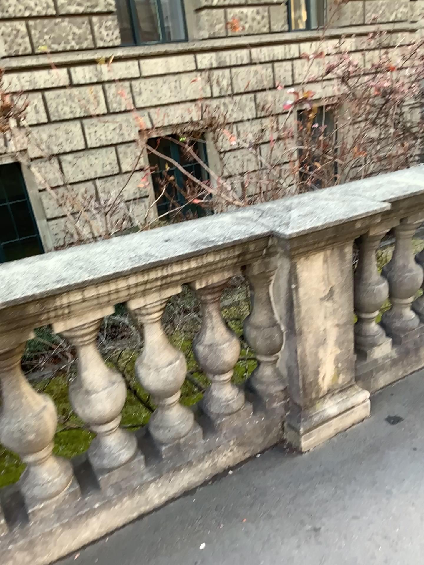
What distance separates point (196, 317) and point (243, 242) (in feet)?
3.27

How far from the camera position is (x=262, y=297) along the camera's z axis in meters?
1.96

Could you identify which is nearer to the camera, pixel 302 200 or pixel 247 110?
pixel 302 200

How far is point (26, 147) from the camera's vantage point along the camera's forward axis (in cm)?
202

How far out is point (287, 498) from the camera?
1853 mm

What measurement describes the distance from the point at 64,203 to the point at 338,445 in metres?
1.68

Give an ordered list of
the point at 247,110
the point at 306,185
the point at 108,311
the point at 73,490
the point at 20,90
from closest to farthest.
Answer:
the point at 108,311 < the point at 73,490 < the point at 20,90 < the point at 306,185 < the point at 247,110

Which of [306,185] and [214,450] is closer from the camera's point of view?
[214,450]

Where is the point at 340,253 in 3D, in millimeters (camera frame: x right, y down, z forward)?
(541, -94, 1955)

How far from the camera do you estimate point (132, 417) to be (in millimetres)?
2158

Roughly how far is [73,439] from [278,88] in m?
2.43

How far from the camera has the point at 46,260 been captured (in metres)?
1.52

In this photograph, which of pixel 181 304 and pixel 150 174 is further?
pixel 181 304

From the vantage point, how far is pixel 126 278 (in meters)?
1.47

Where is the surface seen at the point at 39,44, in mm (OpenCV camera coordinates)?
(-713, -967, 1943)

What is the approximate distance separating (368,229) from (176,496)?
1374 millimetres

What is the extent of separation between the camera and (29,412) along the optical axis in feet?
5.03

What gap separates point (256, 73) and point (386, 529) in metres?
2.75

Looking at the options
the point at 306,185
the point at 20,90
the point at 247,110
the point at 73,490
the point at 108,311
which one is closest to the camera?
the point at 108,311

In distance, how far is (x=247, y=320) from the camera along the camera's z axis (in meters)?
2.04

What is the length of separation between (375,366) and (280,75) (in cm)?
206

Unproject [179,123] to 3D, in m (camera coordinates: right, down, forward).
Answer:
(-0.16, -0.78, 2.38)

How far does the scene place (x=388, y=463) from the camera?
197 centimetres
